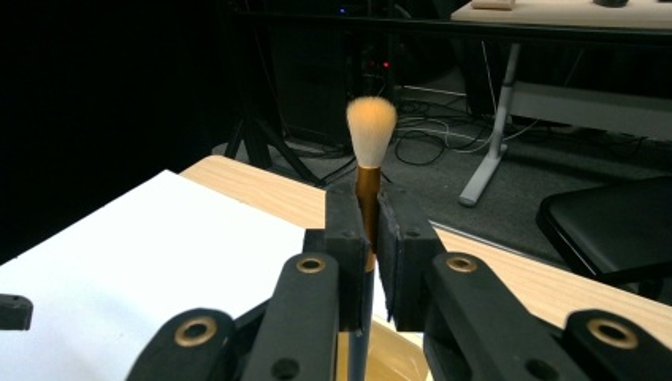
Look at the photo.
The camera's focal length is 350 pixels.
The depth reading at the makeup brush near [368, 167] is 0.10 meters.
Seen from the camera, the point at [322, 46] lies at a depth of 1.52 meters.
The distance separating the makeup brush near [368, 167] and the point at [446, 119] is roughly 2.08 meters.
